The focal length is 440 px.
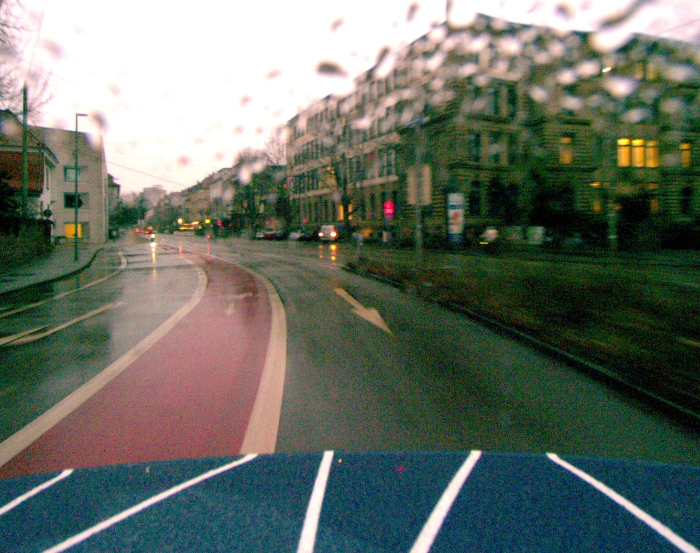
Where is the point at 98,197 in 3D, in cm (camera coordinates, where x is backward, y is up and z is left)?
(-5200, 986, 3143)

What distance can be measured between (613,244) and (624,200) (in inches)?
115

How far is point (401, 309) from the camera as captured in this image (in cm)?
930

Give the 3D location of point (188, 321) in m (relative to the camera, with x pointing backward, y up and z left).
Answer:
(-8.41, -0.85, 3.14)

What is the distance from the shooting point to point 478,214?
39319 mm

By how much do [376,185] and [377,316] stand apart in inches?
1659

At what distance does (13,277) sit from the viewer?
16097mm

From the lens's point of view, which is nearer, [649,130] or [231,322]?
[231,322]

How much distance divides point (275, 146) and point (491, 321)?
56.0 meters

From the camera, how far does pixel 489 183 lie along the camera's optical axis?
39.1 meters

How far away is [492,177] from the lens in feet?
128

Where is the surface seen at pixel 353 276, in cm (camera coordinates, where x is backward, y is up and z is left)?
(-1514, 5, -9)

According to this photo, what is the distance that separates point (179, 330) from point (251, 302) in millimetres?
2794

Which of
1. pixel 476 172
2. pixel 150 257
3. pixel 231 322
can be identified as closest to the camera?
pixel 231 322

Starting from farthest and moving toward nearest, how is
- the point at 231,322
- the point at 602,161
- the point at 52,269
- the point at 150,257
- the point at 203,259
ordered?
the point at 602,161 → the point at 150,257 → the point at 203,259 → the point at 52,269 → the point at 231,322

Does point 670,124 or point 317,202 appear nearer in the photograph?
point 670,124

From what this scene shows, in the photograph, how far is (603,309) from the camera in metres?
6.06

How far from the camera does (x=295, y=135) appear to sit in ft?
227

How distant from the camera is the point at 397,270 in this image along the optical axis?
13196 millimetres

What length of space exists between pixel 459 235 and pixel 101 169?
45.3m

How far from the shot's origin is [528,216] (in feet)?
137

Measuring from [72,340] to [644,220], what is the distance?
32.9 m

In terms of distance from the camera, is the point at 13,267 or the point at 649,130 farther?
the point at 649,130
